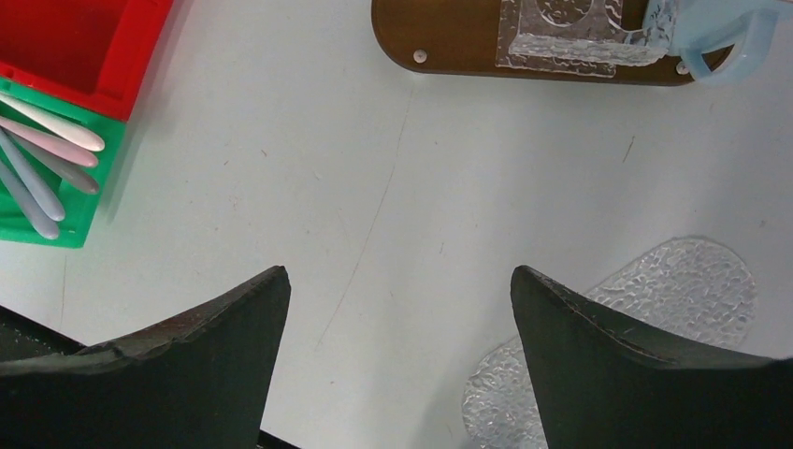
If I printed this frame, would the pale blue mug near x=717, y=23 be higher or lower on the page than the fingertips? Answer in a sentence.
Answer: In the frame, the pale blue mug near x=717, y=23 appears higher than the fingertips.
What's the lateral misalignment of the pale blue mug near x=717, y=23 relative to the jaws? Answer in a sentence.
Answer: For the fingers to line up with the pale blue mug near x=717, y=23, the hand should shift 8.1in to the right.
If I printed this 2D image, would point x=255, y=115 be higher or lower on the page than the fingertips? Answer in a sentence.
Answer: In the 2D image, point x=255, y=115 appears higher than the fingertips.
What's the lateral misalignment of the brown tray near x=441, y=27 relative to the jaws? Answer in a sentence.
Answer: For the fingers to line up with the brown tray near x=441, y=27, the hand should shift 1.4in to the right.
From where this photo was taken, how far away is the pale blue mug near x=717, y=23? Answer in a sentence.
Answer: The pale blue mug near x=717, y=23 sits 10.2in from the camera.
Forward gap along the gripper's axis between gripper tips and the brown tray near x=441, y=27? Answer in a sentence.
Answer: Depth-wise, along the approach, the brown tray near x=441, y=27 lies in front of the fingers by 10.4in.
